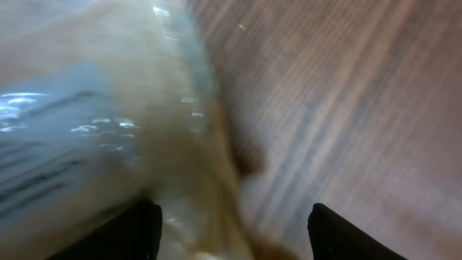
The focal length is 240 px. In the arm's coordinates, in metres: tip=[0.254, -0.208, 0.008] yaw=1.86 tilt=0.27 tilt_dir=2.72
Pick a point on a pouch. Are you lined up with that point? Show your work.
Pouch: at (108, 130)
Spot straight below the gripper: (222, 191)
Gap right in the image: about -0.047 m
Gap up in the image: about 0.033 m
Image right, in the arm's axes = (cos(yaw), sin(yaw)) = (cos(1.86), sin(1.86)) = (-0.285, 0.958)
Image up, in the arm's axes = (-sin(yaw), cos(yaw)) = (-0.958, -0.285)
Move = gap right * image right + gap up * image up = -0.047 * (-0.285, 0.958) + 0.033 * (-0.958, -0.285) = (-0.018, -0.054) m
Target = tip + move = (0.254, -0.208) + (-0.018, -0.054) = (0.236, -0.262) m
Distance to move = sqrt((-0.018)^2 + (-0.054)^2) = 0.057 m
Lined up (within 0.02 m)? 0.057 >= 0.02, so no
